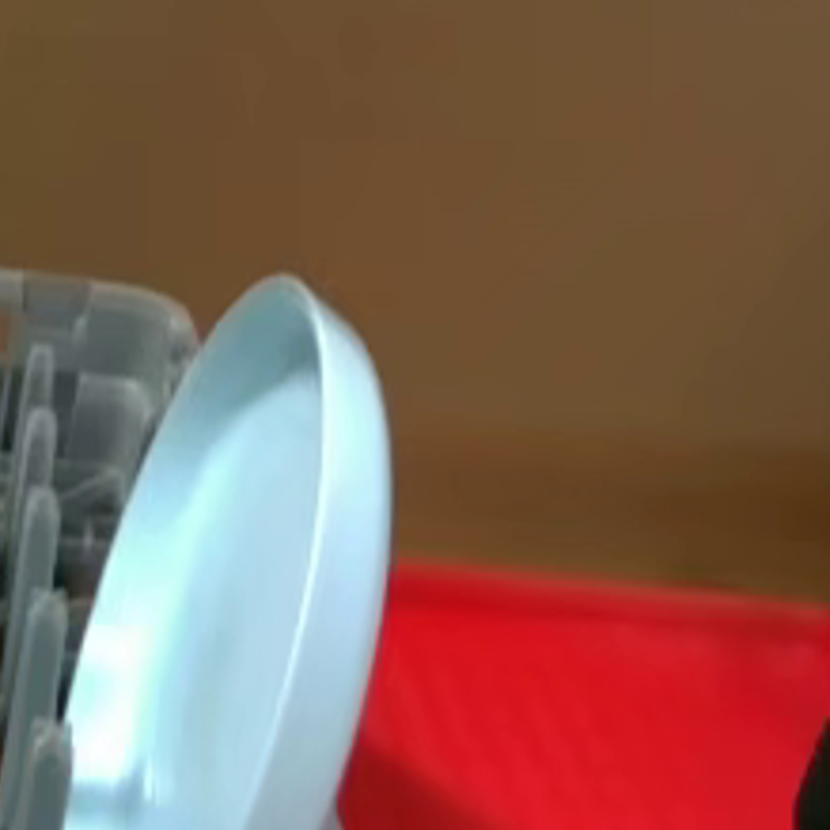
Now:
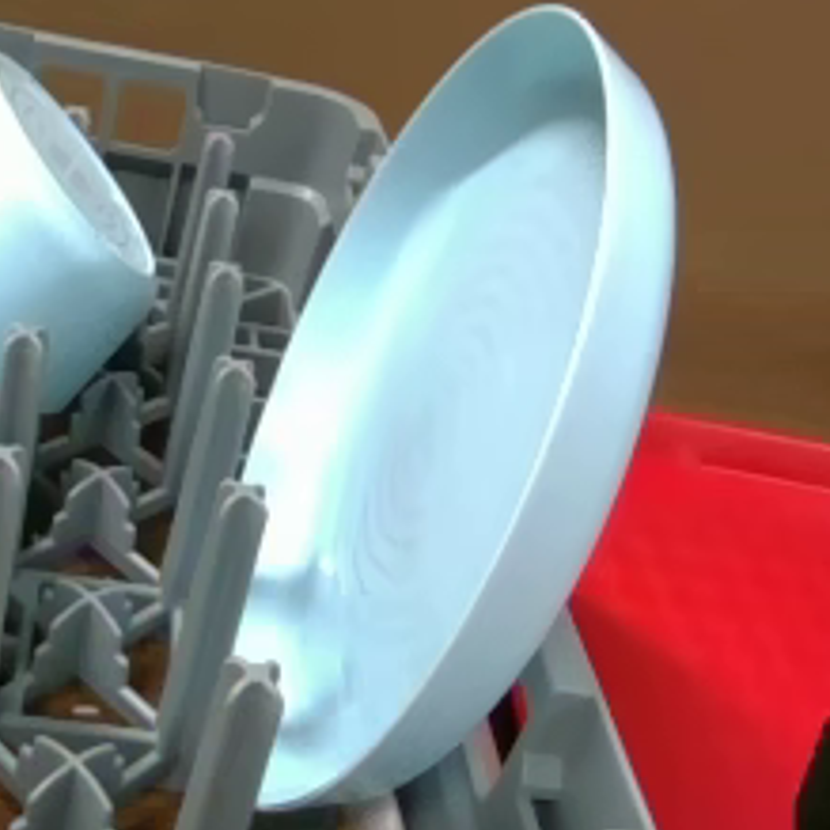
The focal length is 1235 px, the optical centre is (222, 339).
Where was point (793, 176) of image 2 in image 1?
[587, 325]
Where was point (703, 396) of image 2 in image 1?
[514, 544]
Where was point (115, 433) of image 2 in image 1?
out of view
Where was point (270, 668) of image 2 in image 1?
out of view
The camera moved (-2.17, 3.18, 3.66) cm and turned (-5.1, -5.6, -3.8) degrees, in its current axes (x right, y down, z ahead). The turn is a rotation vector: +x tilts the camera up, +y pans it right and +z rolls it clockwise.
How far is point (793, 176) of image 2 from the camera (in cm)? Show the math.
In image 1: (587, 325)
Lens distortion: small
With the camera's turn undone = (587, 325) rotated by (5.1, 5.6, 3.8) degrees = (728, 242)
Parallax in y = 242 − 176 = 66 px
Pixels from centre = 242 − 339 = -97 px
Depth = (focal length × move down − pixels from centre × move ahead) ÷ parallax = (1235 × 3.18 − (-97) × 3.66) ÷ 66 = (3927.3 − (-355.02)) ÷ 66 = 4282.32 ÷ 66 = 64.9 cm
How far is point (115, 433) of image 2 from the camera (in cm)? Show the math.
In image 1: out of view, so can't triangulate
Depth ≈ 40.3 cm
